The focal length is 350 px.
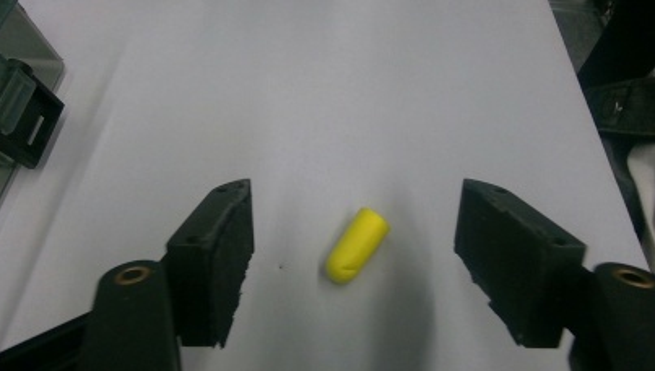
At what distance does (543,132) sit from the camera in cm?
15.3

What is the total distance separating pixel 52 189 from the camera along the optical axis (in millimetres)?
124

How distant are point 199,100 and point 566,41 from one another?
137.5cm

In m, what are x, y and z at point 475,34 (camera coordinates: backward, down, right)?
(-0.175, -0.075, 0.074)

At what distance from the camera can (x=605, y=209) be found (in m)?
0.139

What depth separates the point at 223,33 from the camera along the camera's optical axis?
163 millimetres

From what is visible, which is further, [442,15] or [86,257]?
[442,15]

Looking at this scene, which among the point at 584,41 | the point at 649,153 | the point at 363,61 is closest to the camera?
the point at 363,61

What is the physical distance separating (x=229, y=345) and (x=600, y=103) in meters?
0.379

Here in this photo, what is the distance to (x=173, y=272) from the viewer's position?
66mm

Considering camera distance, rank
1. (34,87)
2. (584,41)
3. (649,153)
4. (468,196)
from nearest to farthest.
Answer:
(468,196)
(34,87)
(649,153)
(584,41)

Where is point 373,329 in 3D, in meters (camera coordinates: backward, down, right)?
(-0.113, 0.046, 0.015)

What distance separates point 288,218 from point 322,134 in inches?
1.51

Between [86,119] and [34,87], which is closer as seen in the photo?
[34,87]

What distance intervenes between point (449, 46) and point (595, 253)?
108 mm

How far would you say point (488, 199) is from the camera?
0.084 metres

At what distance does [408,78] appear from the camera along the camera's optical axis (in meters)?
0.159

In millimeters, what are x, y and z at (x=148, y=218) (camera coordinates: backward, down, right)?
(-123, 12, -63)

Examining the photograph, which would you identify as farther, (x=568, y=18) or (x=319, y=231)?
(x=568, y=18)

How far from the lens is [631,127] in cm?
29.9

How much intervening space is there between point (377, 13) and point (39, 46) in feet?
0.477

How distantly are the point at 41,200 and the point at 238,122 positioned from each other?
7.4 cm

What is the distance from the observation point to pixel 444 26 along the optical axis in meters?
0.176
